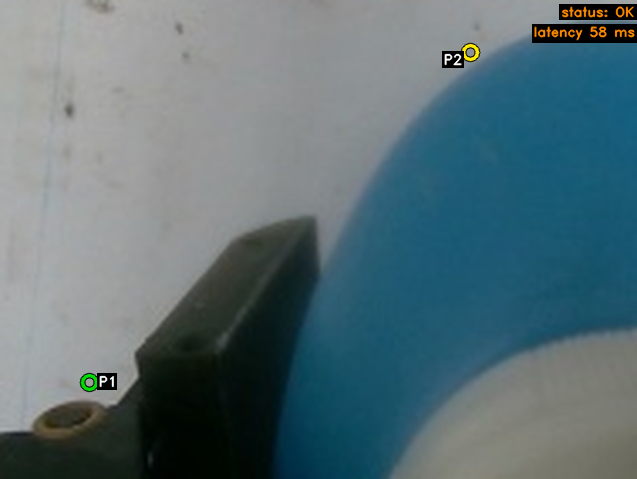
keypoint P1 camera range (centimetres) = 25.2
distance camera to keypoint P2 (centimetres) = 20.4
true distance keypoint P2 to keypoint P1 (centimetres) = 15.9
